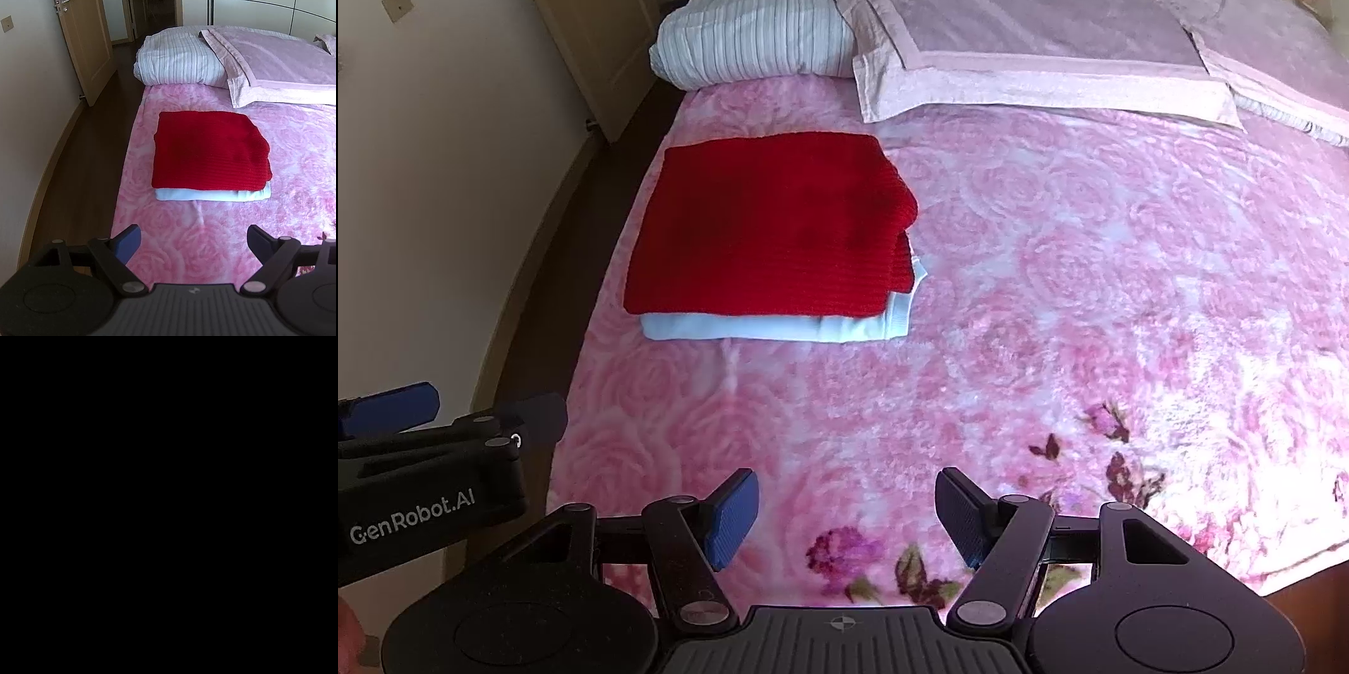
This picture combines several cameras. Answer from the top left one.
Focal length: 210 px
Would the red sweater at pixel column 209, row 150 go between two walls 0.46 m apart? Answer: yes
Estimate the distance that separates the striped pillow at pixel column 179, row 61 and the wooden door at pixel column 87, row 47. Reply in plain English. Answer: Roughly 1.251 m in a straight line.
